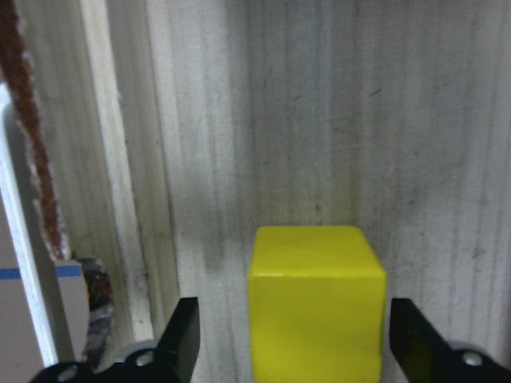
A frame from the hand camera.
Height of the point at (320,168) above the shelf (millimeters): 0
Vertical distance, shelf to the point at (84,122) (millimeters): 24
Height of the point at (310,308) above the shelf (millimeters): 52
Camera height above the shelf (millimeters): 171
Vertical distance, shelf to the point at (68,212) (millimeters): 31
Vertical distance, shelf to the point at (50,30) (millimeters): 31
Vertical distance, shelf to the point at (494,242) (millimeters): 0
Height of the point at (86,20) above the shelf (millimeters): 20
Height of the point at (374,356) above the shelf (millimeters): 53
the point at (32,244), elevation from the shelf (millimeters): 36
